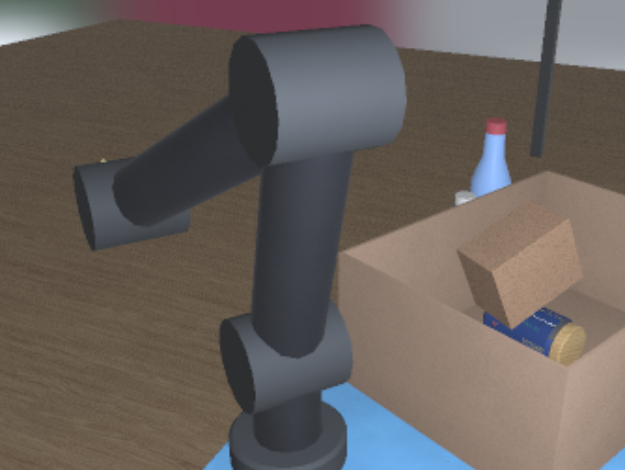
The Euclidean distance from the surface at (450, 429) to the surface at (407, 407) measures 0.063 metres.
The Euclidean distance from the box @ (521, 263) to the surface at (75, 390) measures 1.398 metres.
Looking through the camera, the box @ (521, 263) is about 0.859 metres away.
